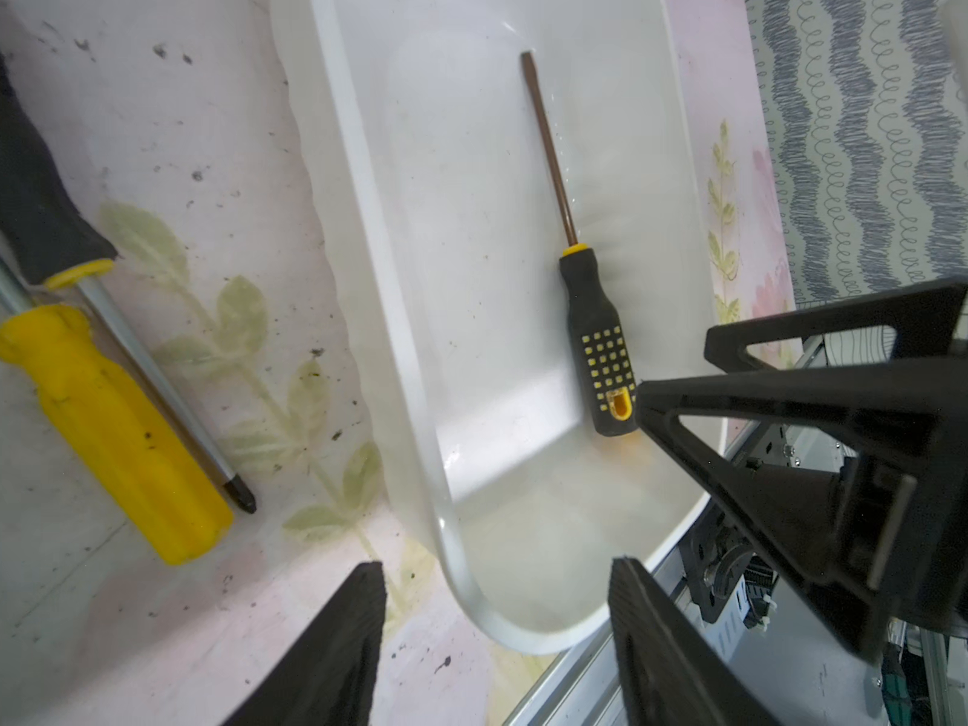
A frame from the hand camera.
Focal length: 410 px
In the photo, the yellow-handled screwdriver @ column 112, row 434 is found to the left of the gripper.
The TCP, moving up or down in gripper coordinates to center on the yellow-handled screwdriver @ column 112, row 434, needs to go 1.0 in up.
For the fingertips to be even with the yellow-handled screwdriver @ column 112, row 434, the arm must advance 0.7 in.
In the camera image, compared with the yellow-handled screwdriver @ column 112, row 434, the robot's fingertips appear lower.
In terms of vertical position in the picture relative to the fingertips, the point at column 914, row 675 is further down.
